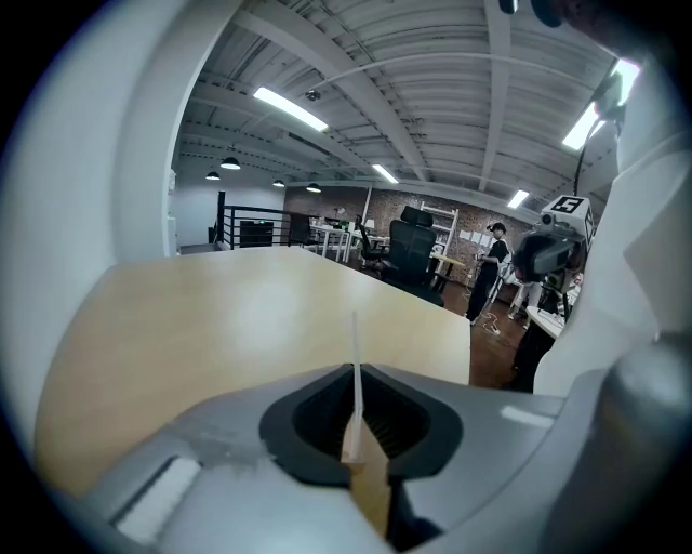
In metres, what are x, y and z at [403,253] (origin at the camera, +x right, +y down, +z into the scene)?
(0.503, -0.249, 1.449)

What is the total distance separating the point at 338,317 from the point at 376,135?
357.1cm

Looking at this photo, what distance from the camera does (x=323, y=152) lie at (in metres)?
3.354

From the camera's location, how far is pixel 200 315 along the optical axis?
0.823 ft

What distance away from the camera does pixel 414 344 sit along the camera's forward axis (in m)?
0.331

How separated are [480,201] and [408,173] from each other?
2.032m

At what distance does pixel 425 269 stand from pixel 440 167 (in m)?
3.271

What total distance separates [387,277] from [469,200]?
12.666 ft

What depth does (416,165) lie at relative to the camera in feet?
9.356

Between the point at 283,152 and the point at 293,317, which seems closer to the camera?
the point at 293,317

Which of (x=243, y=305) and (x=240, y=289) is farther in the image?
(x=240, y=289)

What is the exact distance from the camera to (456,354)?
0.316 metres

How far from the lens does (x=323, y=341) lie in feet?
0.948

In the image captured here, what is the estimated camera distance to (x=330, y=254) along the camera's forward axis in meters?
3.867

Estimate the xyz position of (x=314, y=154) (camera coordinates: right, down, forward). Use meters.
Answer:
(-0.873, -3.173, 3.453)

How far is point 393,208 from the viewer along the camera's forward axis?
4313 mm

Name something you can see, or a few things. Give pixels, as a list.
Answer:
- thin card (355,368)

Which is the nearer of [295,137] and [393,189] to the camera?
[295,137]
